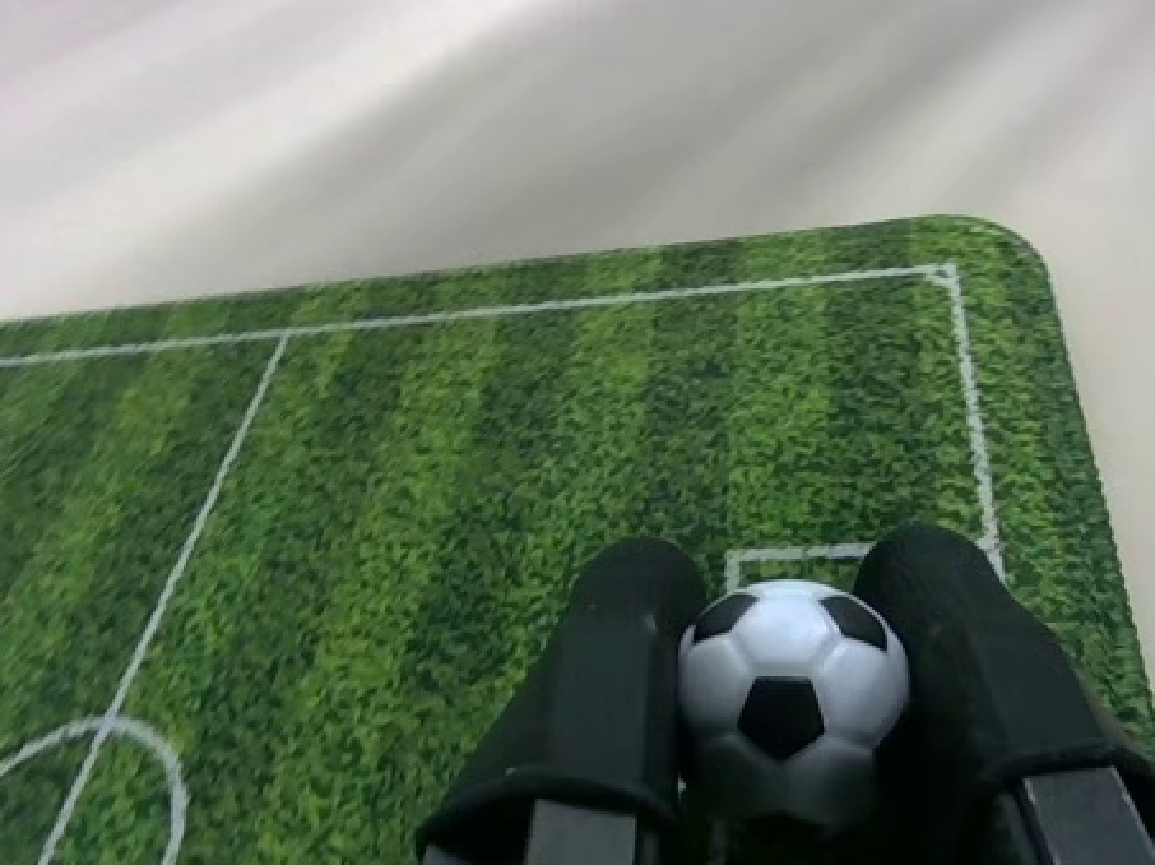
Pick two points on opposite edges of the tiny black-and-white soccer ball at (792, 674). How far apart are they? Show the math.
Real span ≈ 1.8 cm
Endpoints: (775, 811), (805, 583)
Span in the image = √((805 - 775)² + (811 - 583)²) = 230 px
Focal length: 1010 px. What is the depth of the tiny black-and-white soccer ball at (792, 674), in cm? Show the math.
Distance = focal length · real span / span in the image = 1010 · 1.8 / 230 = 7.9 cm
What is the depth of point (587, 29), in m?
0.22
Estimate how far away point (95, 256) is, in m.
0.20
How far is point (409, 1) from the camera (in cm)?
24.5
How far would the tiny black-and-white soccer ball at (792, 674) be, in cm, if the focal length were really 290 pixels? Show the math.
Distance = focal length · real span / span in the image = 290 · 1.8 / 230 = 2.3 cm
